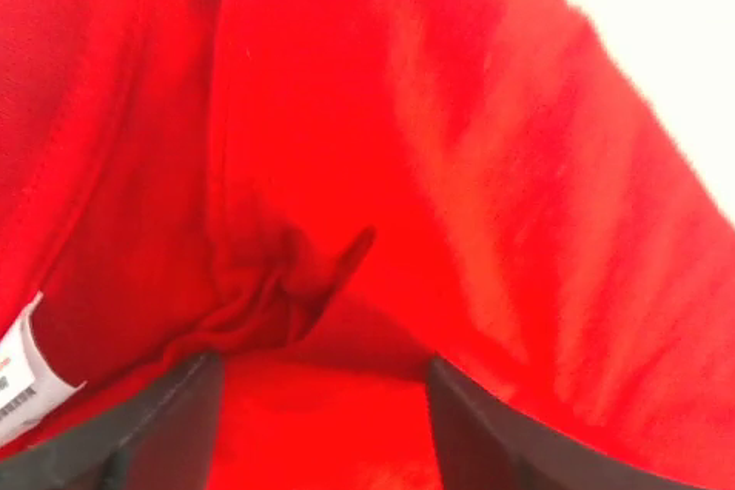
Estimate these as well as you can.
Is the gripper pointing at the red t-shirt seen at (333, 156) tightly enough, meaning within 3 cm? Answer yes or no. No
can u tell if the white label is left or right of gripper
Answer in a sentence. To center on the white label, the arm must translate left.
